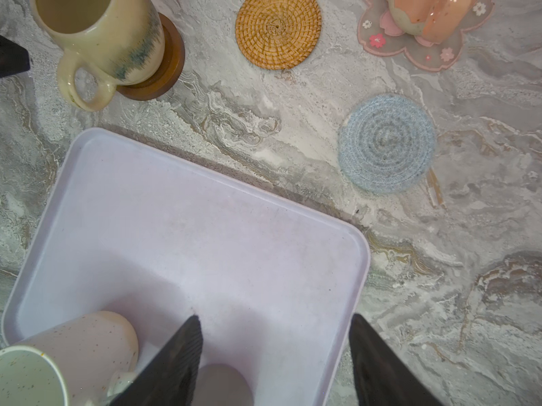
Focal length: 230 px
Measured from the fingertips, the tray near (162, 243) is 22.5 cm away.
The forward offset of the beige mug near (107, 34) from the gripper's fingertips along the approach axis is 18.6 cm.
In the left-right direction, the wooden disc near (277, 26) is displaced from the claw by 0.4 cm right.
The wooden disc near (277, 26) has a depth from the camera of 28.5 cm.
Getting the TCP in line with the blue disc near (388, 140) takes 12.9 cm right and 2.8 cm up.
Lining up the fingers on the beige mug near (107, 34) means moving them 15.3 cm left and 12.0 cm up.
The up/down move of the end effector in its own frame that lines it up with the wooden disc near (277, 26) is 14.1 cm up.
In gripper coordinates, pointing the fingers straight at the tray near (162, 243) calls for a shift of 13.5 cm left and 8.0 cm down.
